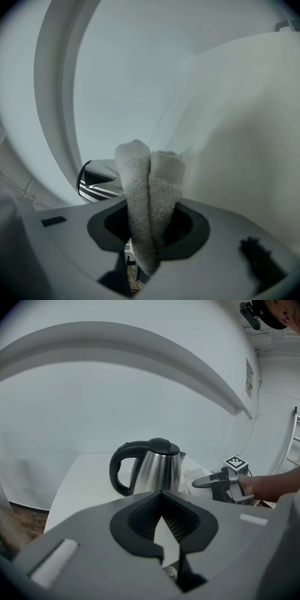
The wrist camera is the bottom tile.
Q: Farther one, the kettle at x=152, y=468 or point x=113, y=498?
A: Point x=113, y=498.
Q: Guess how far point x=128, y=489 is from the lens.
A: 27.0cm.
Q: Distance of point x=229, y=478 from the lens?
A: 18.6cm.
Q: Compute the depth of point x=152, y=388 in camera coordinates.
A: 48.3cm.
